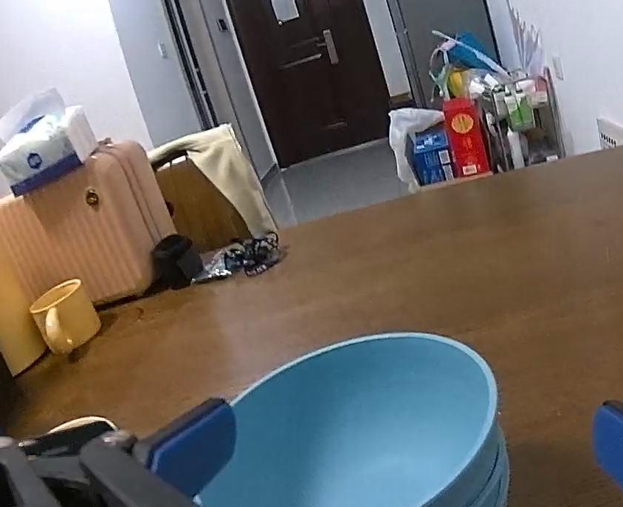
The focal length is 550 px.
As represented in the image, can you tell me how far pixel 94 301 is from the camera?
34.82 inches

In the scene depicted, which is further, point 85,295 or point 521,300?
point 85,295

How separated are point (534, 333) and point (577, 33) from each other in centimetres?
151.0

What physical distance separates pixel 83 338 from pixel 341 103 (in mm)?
4582

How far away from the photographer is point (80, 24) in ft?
9.128

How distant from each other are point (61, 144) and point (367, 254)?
489mm

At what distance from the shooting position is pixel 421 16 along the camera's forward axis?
3048 millimetres

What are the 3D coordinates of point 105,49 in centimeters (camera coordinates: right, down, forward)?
(-121.7, -114.6, 283.1)

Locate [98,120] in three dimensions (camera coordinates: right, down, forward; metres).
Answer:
(-1.269, -0.765, 2.985)

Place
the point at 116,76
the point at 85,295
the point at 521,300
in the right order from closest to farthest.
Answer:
1. the point at 521,300
2. the point at 85,295
3. the point at 116,76

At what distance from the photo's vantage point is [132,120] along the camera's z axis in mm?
2982

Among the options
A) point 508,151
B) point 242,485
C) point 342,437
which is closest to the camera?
point 242,485

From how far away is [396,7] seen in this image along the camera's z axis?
306.9 centimetres

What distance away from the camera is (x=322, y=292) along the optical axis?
2.174 ft

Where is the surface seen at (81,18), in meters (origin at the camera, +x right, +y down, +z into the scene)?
(-1.380, -1.330, 2.772)

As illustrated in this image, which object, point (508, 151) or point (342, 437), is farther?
point (508, 151)

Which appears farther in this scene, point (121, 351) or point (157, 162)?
point (157, 162)

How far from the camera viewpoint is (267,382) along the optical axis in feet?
1.013

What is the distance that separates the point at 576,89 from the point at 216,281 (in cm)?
155.0

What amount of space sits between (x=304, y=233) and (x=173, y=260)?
0.701 feet

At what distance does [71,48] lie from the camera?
9.301ft

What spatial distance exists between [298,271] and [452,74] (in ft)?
7.569

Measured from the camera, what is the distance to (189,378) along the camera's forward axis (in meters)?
0.578
